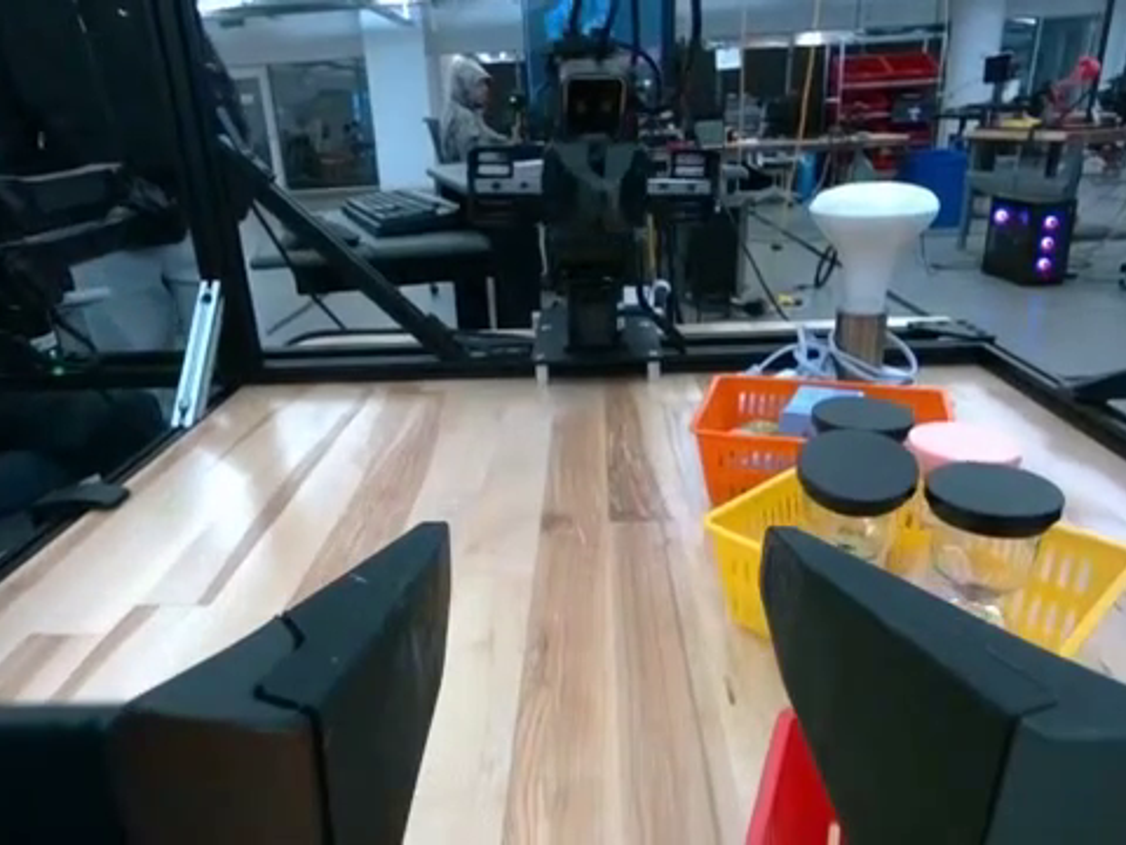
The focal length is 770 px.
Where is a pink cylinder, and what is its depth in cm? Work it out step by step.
Location: (944, 442)
Edge pixels: (911, 449), (1014, 441)
Apparent span = sqrt((1014 - 911)^2 + (449 - 441)^2) = 103 px
True span: about 4.5 cm
Distance = focal length * true span / apparent span = 770 * 4.5 / 103 = 33.6 cm
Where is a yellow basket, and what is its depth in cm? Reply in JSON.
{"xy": [1089, 566], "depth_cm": 32.8}
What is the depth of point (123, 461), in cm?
64.1
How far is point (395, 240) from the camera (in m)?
1.192
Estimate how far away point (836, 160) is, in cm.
388.7
